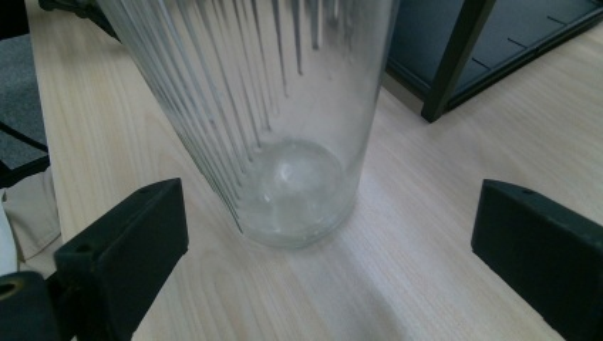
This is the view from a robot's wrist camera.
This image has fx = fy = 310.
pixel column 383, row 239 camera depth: 17.0 cm
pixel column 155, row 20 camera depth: 6.4 cm
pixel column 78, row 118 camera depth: 23.2 cm
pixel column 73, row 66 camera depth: 26.6 cm
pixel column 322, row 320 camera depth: 15.0 cm
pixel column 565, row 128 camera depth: 20.5 cm
